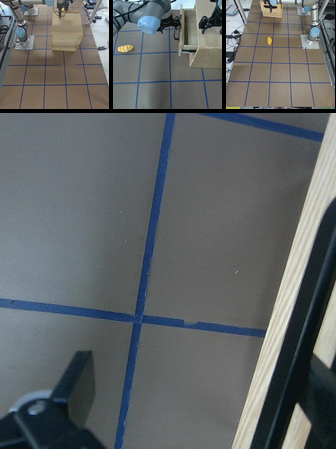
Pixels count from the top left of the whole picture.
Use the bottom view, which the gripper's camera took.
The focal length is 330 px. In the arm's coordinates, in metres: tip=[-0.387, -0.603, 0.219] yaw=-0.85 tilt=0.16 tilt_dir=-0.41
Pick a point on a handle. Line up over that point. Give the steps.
Handle: pixel (309, 324)
Spot straight below the gripper: (154, 288)
Offset right in the picture ≈ 0.038 m
Offset up in the picture ≈ 0.027 m (measured parallel to the ground, though from here the point appears below the landing spot)
Picture right, in the arm's axes = (cos(yaw), sin(yaw)) = (cos(-0.85), sin(-0.85)) = (0.660, -0.751)
Picture up, in the arm's axes = (-sin(yaw), cos(yaw)) = (0.751, 0.660)
Move = offset right · picture right + offset up · picture up = 0.038 · (0.660, -0.751) + 0.027 · (0.751, 0.660) = (0.045, -0.011) m
Goal = tip + move = (-0.387, -0.603) + (0.045, -0.011) = (-0.342, -0.614) m
Length of the move = √(0.045² + (-0.011)²) = 0.046 m
Lined up already (within 0.02 m)? 0.046 ≥ 0.02, so no
